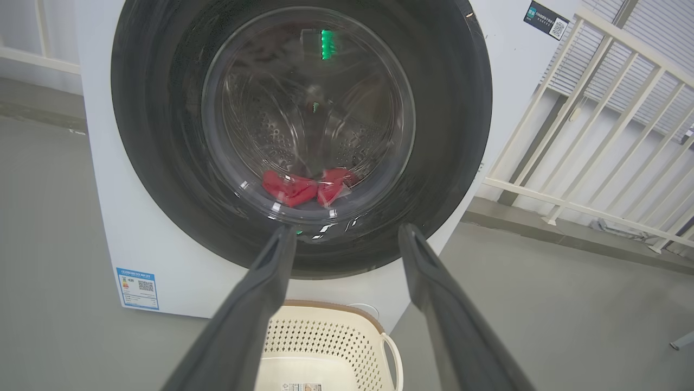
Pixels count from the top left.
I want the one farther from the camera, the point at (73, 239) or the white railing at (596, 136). Of the point at (73, 239) and the white railing at (596, 136), the one farther from the camera is the white railing at (596, 136).
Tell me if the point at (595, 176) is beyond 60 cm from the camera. yes
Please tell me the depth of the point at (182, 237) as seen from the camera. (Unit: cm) Along the camera's viewing axis, the point at (182, 237) is 43.4 cm out.
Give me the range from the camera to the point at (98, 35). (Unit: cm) The point at (98, 35) is at a depth of 29.0 cm.
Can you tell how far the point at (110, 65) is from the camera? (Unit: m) The point at (110, 65) appears at a camera distance of 0.307 m.
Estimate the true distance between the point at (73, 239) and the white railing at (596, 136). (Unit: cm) In the real scene, the point at (73, 239) and the white railing at (596, 136) are separated by 213.9 cm, point to point.
